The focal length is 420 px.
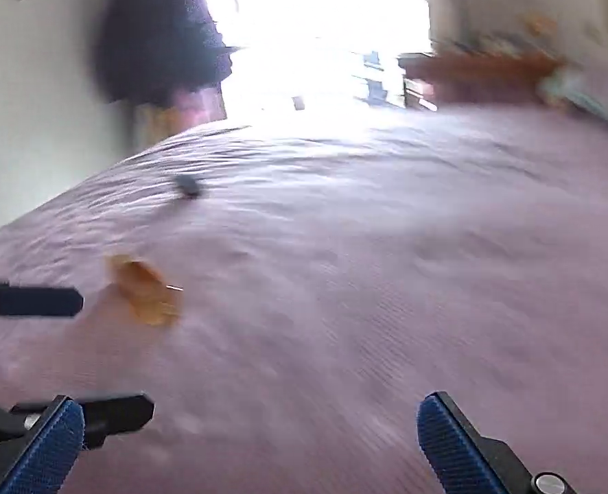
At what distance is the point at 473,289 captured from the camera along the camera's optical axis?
1.099 feet

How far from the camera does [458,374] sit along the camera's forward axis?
0.248m

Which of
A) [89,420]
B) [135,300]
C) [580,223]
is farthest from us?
[580,223]

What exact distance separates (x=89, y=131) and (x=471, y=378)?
228.0 cm

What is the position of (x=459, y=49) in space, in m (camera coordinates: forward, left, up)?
(2.129, -0.920, 1.139)

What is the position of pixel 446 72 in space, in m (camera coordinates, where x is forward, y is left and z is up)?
(1.980, -0.758, 0.907)

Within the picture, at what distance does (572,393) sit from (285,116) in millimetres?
1426

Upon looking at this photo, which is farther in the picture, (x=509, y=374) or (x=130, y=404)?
(x=509, y=374)

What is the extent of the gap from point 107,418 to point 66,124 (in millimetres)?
2143

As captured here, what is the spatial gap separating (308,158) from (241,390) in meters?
0.619

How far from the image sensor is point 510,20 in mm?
2093

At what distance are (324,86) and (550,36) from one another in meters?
1.536

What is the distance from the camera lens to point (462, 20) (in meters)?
2.158

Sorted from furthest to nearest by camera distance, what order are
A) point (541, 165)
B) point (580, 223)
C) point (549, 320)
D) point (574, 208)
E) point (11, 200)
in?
point (11, 200) → point (541, 165) → point (574, 208) → point (580, 223) → point (549, 320)

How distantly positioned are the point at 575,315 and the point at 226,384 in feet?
0.899

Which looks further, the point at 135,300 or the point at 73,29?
the point at 73,29

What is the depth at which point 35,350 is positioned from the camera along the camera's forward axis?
0.972 ft

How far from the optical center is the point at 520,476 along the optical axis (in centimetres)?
7.0

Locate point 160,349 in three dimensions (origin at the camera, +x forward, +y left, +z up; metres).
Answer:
(0.292, 0.105, -0.075)

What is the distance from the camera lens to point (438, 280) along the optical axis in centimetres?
35.1

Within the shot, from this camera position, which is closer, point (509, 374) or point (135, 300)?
point (509, 374)

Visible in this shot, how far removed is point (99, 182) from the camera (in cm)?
90.1

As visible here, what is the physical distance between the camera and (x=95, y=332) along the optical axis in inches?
12.57
